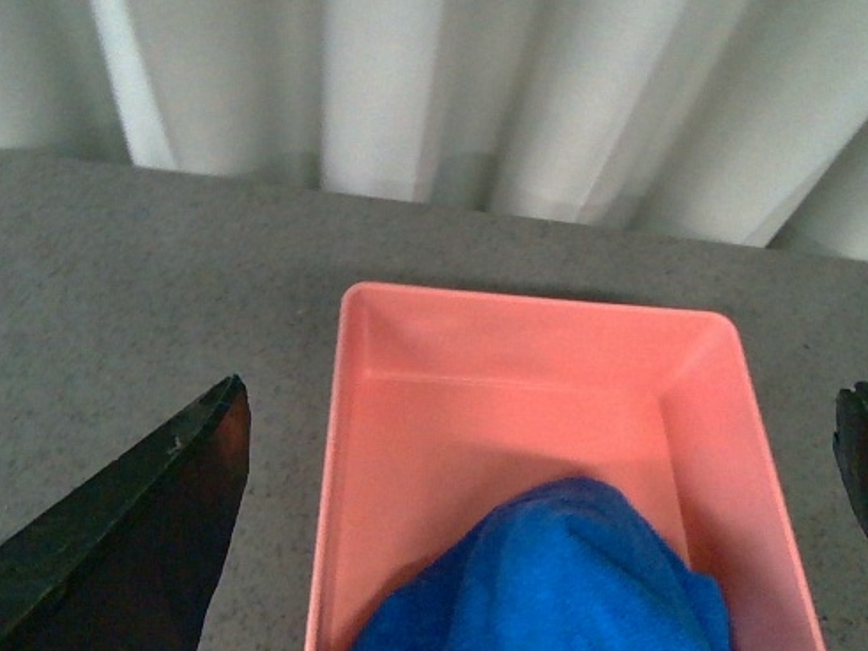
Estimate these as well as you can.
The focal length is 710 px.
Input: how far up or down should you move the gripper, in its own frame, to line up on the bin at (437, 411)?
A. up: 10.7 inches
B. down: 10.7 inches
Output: B.
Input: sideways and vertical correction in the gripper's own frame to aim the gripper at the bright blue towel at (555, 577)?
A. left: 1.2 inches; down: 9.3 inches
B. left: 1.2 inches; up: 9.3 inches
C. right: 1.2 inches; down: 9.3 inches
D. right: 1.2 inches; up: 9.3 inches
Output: C.
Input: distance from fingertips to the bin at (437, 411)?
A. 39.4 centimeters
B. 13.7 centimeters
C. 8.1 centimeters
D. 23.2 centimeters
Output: A.
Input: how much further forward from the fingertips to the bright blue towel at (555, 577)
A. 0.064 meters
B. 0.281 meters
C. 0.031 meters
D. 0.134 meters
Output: D.
